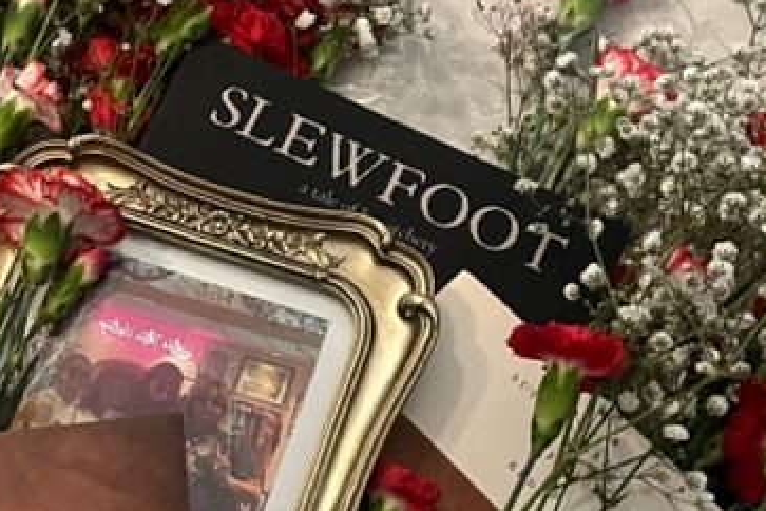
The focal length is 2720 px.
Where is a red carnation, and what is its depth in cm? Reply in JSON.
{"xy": [572, 349], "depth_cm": 82.7}
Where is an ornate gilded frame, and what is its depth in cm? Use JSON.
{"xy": [294, 256], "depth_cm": 88.4}
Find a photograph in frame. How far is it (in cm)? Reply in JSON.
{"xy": [235, 379], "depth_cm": 87.8}
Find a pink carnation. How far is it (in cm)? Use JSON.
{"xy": [51, 201], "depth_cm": 85.0}
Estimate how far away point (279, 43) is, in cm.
94.1
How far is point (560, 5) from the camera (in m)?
0.980
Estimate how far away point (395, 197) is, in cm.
91.8
